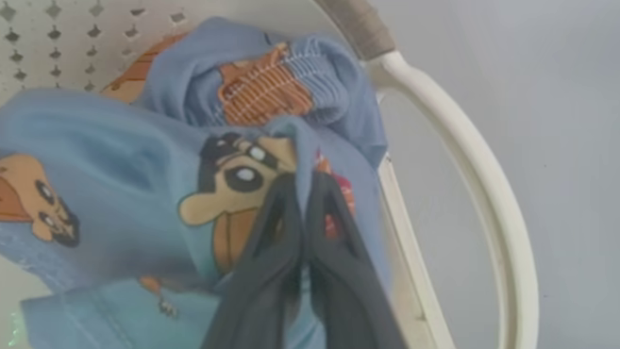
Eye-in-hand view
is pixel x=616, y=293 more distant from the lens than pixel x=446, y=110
Yes
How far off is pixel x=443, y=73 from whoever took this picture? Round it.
Pixel x=443, y=73 lies at roughly 34 centimetres from the camera.
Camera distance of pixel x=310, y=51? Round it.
From the viewpoint of this photo, pixel x=310, y=51 is 14 centimetres away.
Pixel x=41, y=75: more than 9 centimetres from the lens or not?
Yes
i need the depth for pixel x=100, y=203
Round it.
The photo places pixel x=100, y=203 at a depth of 12 centimetres.
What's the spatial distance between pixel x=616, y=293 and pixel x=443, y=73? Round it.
The distance of pixel x=616, y=293 from pixel x=443, y=73 is about 25 centimetres.
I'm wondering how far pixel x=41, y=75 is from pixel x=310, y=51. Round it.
The distance separating pixel x=310, y=51 and pixel x=41, y=75 is roughly 12 centimetres.
